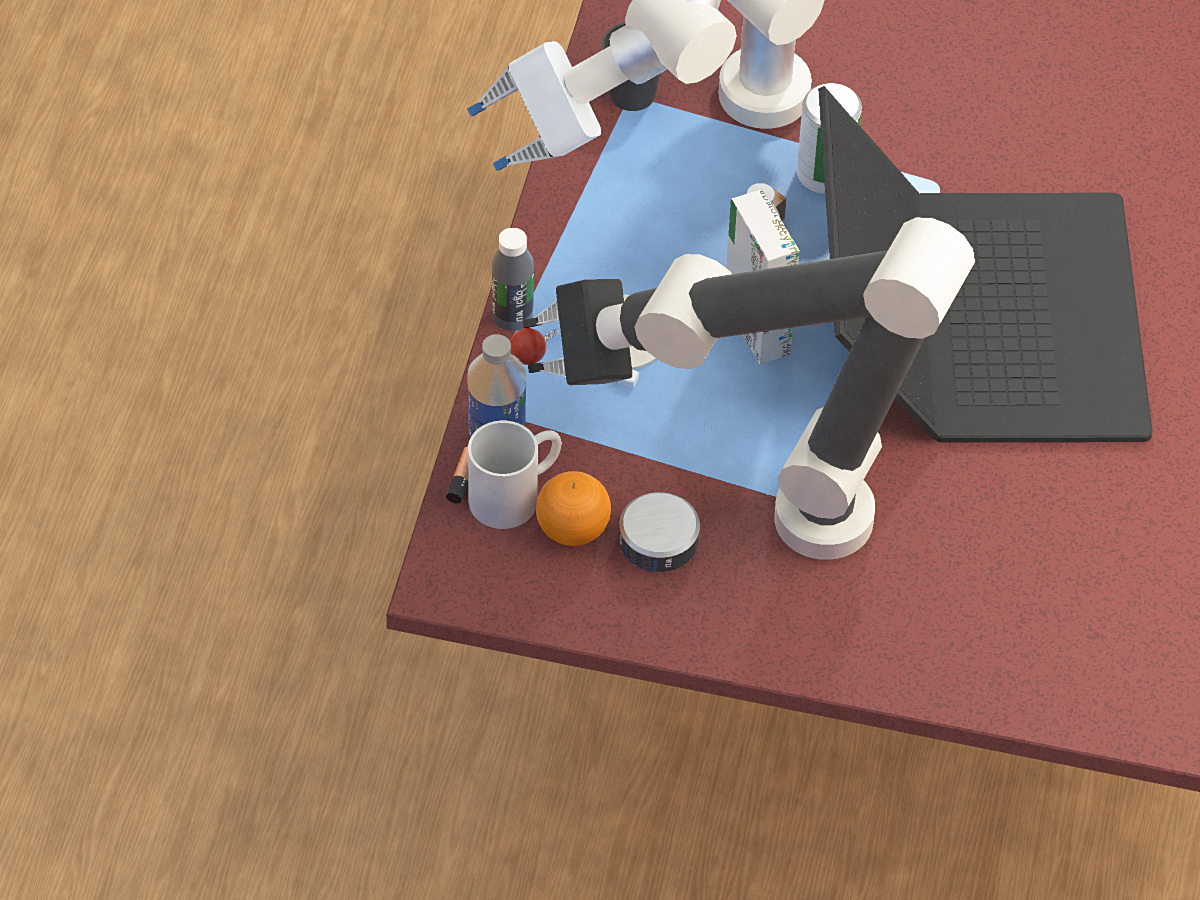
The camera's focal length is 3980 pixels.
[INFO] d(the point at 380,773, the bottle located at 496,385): 0.7 m.
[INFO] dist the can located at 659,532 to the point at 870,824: 0.7 m.
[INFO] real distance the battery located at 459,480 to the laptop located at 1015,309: 0.7 m.
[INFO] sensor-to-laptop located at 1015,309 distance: 4.4 m.
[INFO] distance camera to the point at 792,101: 4.6 m.
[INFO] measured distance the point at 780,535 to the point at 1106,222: 0.6 m.
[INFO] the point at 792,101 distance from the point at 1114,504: 0.6 m.
